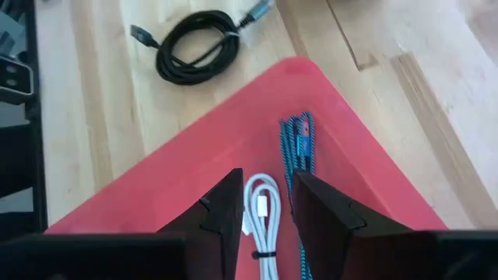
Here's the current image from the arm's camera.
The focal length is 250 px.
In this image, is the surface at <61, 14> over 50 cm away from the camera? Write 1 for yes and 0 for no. 0
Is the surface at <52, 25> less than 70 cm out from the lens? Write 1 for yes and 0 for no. 1
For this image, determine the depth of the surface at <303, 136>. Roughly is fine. 21 cm
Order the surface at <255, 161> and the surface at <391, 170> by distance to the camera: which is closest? The surface at <391, 170>
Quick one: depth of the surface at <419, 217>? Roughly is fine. 19 cm
